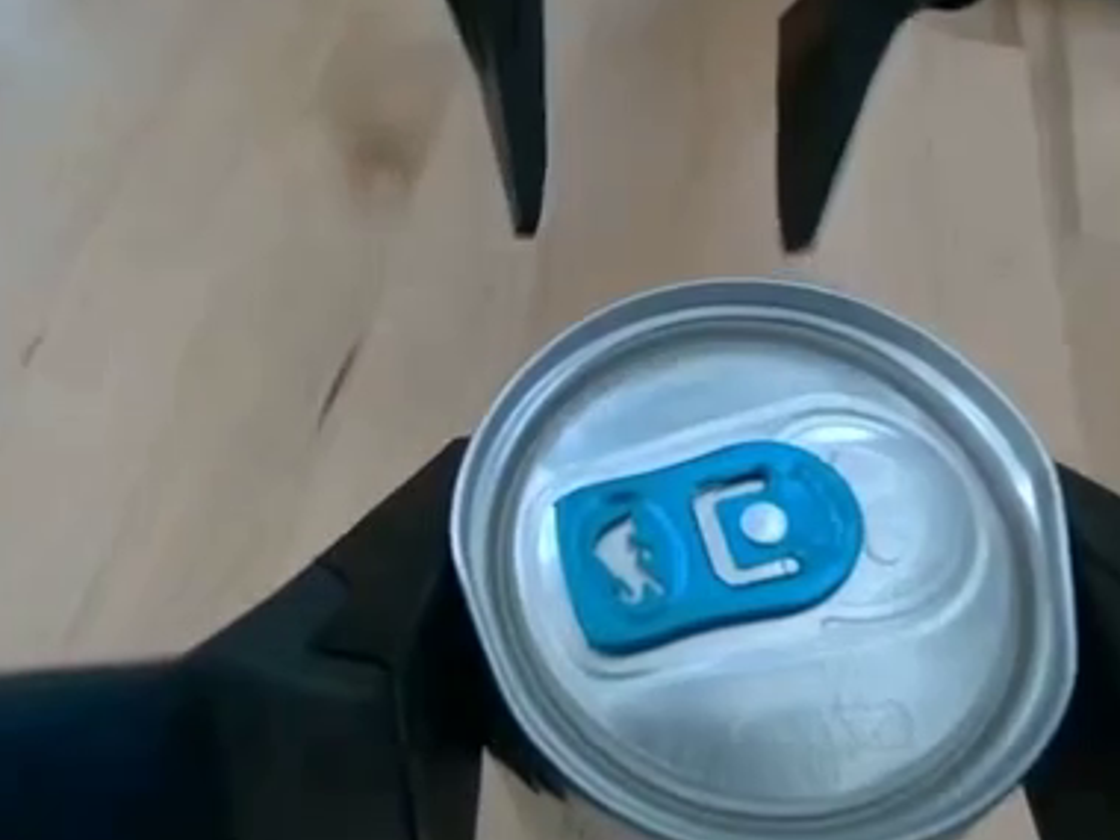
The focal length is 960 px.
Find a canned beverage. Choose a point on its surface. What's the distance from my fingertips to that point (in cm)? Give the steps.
Where the fingertips would meet: pixel (720, 494), depth ~ 10.9 cm
Canned beverage: pixel (764, 543), depth ~ 8.0 cm
Ahead = object depth - fingertip depth = 8.0 - 10.9 = -2.9 cm
Right of the fingertips ~ 0.1 cm
Down from the fingertips ~ -0.1 cm
Total distance = sqrt(ahead**2 + right**2 + down**2) = sqrt((-2.9)**2 + 0.1**2 + (-0.1)**2) = 2.9 cm
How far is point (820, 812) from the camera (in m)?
0.072
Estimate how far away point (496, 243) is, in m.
0.319
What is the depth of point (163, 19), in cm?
35.1
